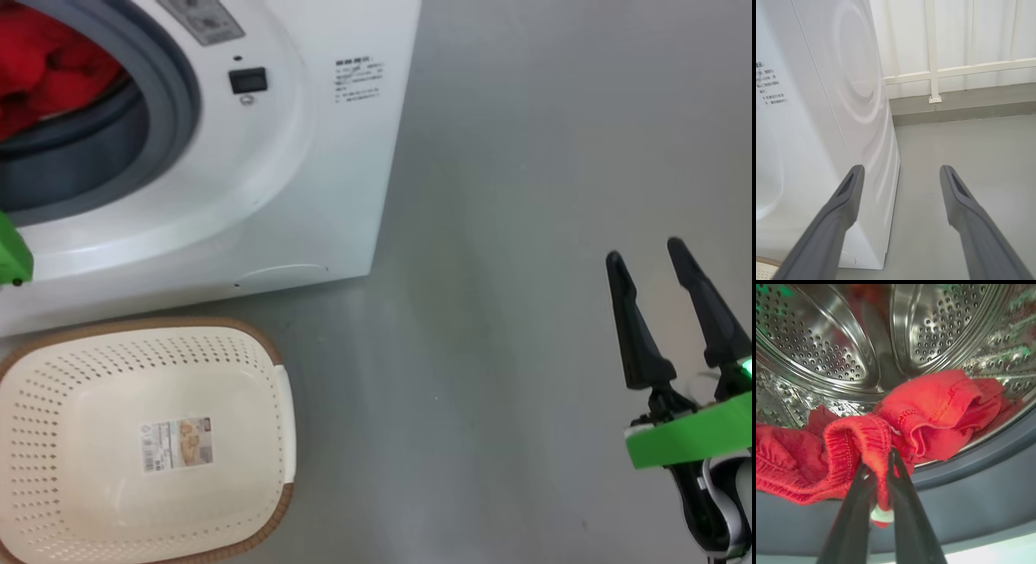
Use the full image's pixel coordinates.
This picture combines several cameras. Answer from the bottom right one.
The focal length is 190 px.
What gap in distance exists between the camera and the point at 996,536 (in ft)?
0.48

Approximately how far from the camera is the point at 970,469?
0.633 ft

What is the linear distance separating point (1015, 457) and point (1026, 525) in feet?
0.18

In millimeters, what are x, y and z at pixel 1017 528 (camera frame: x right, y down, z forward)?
(93, 81, 143)

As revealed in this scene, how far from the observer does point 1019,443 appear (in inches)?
6.94

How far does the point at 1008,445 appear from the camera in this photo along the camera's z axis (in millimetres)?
182

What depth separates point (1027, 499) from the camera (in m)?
0.15

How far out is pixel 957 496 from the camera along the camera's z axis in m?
0.18

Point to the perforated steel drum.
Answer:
[814,354]

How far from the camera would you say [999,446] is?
18.8 cm

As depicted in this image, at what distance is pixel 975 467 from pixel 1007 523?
5.7 centimetres

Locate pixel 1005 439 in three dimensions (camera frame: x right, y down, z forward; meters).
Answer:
(0.106, 0.015, 0.186)

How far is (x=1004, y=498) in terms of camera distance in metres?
0.16
